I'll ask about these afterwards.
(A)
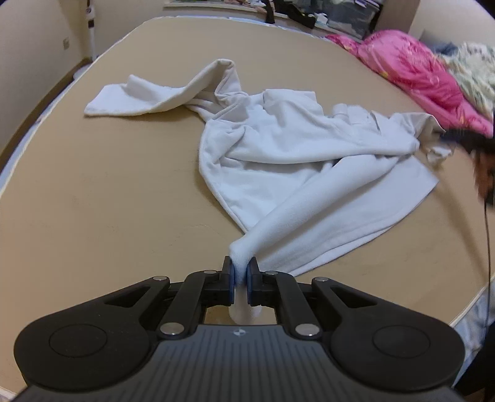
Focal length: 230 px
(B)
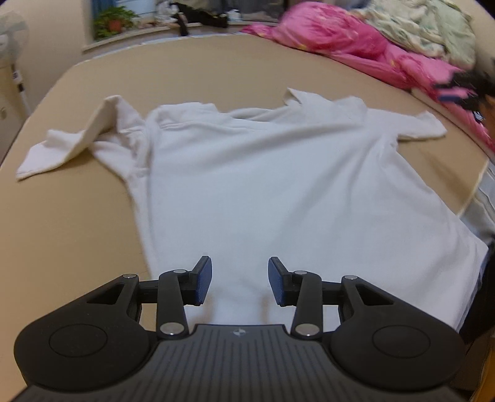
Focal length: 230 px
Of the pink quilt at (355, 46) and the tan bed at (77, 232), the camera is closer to the tan bed.
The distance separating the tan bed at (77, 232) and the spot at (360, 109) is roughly 0.57 m.
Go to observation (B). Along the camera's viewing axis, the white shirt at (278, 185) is 0.28 m out.
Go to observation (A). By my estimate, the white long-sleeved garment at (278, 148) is 0.27 m from the camera.
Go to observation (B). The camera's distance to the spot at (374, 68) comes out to 0.81 m.
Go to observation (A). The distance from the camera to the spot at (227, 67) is 0.29 m.
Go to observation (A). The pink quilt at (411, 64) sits 0.77 m from the camera.
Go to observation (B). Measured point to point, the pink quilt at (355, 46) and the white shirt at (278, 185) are 1.08 m apart.
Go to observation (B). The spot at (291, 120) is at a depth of 0.36 m.
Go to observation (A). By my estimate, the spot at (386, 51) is 0.85 m from the camera.
